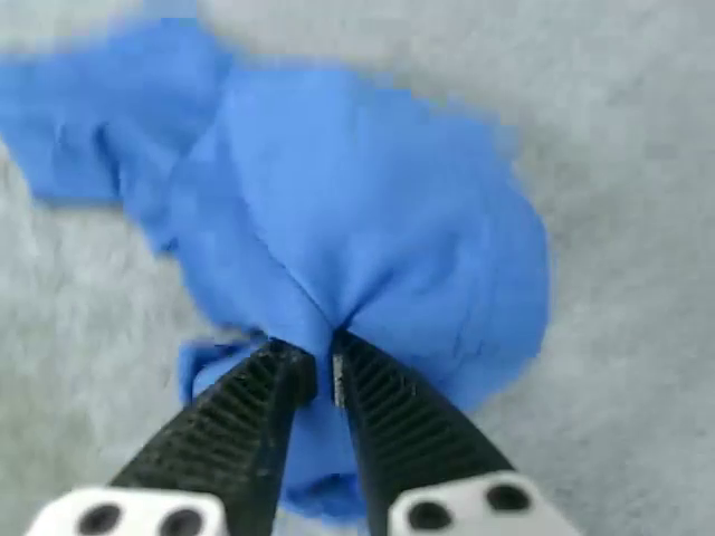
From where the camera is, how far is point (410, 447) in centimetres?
9.0

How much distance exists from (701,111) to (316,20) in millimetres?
177

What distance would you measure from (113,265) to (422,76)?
169 millimetres

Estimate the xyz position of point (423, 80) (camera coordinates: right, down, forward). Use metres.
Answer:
(0.033, -0.081, 0.228)

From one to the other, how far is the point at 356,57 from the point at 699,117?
6.19 inches

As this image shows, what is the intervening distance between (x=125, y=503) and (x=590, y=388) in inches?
9.13

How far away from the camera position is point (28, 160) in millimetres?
217

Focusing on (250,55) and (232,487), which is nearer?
(232,487)

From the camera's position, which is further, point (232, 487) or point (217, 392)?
point (217, 392)

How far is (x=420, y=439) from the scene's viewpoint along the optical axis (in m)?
0.092

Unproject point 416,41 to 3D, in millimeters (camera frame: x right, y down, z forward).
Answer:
(29, -97, 226)

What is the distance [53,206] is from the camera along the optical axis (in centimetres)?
23.8

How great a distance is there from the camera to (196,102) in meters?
0.211

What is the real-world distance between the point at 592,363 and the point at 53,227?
10.48 inches

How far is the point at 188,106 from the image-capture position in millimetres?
211

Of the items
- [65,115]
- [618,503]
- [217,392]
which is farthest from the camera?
[618,503]

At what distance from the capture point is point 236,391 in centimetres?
10.5

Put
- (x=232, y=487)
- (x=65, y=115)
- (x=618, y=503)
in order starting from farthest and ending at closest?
1. (x=618, y=503)
2. (x=65, y=115)
3. (x=232, y=487)

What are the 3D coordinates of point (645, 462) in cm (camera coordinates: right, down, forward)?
(14.8, 10.2, 25.5)

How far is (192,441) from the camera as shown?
0.297ft

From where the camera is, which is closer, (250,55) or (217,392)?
(217,392)

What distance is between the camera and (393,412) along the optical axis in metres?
0.099

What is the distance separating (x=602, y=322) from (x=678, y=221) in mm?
58
